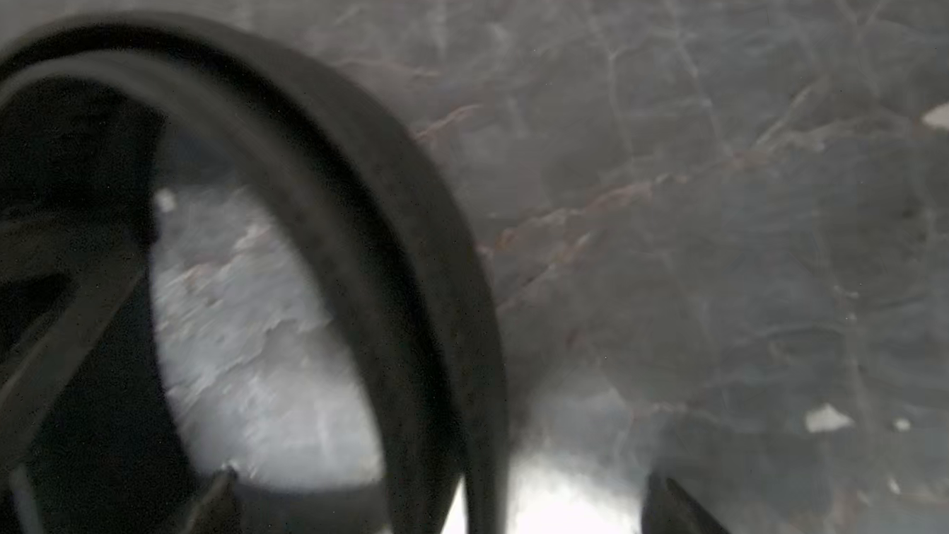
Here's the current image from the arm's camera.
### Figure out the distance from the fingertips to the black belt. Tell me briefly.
The distance separating the black belt from the fingertips is 0.110 metres.

